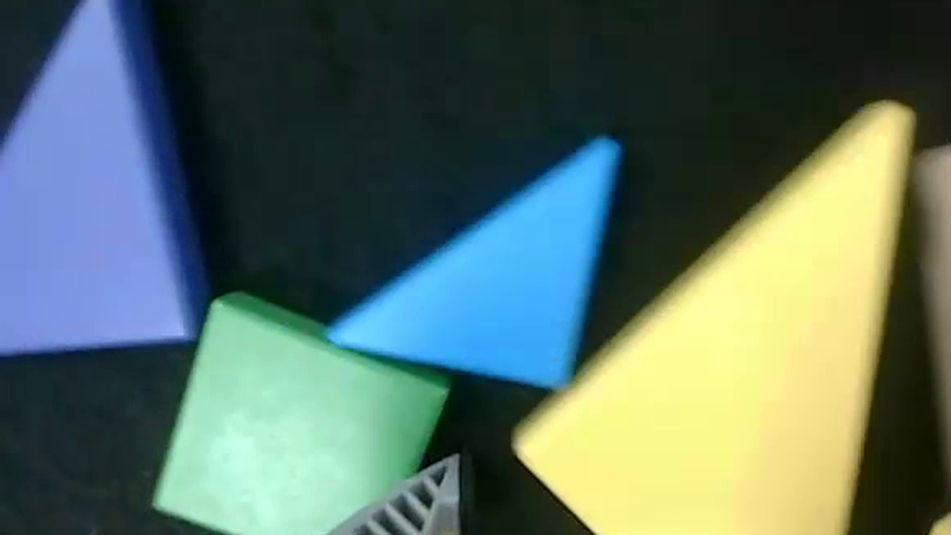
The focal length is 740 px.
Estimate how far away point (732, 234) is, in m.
0.103
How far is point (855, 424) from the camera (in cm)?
10.6
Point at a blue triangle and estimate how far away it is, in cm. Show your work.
Pixel: (493, 285)
Edges: (466, 231), (568, 376)
Span in pixels = √((568 − 466)² + (376 − 231)²) = 177 px
True span ≈ 2.4 cm
Distance from the camera = focal length × true span ÷ span in pixels = 740 × 2.4 ÷ 177 = 10.0 cm
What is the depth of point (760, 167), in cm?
10.1
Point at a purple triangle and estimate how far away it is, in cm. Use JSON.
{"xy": [84, 197], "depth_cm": 9.9}
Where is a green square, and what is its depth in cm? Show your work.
Pixel: (287, 426)
Edges: (183, 395), (408, 477)
Span in pixels = √((408 − 183)² + (477 − 395)²) = 239 px
True span ≈ 3.3 cm
Distance from the camera = focal length × true span ÷ span in pixels = 740 × 3.3 ÷ 239 = 10.2 cm
